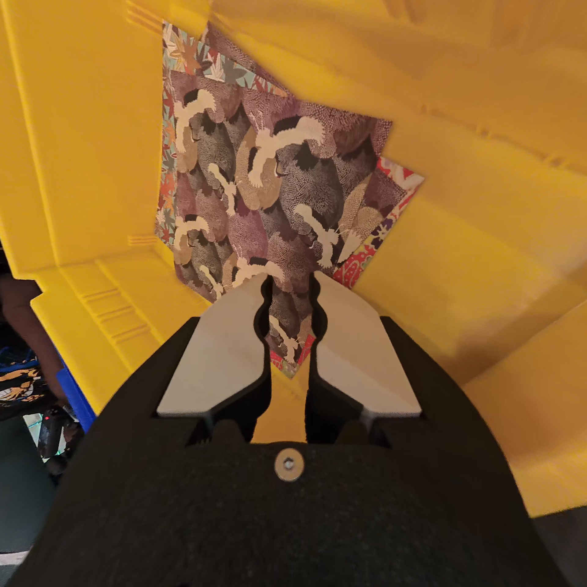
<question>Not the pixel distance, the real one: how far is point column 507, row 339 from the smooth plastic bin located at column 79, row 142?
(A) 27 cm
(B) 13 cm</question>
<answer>(A)</answer>
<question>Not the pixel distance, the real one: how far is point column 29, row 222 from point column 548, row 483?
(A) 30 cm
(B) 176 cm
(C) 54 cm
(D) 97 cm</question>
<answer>(A)</answer>
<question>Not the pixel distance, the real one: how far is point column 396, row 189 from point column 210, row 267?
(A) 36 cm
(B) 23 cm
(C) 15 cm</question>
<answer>(C)</answer>
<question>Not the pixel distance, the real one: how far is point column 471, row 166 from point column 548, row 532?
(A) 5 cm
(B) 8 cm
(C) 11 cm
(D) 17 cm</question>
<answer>(D)</answer>
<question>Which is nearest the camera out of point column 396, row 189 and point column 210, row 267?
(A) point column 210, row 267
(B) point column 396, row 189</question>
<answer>(B)</answer>
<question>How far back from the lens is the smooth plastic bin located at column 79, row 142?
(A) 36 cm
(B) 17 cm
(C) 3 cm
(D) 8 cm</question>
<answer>(B)</answer>
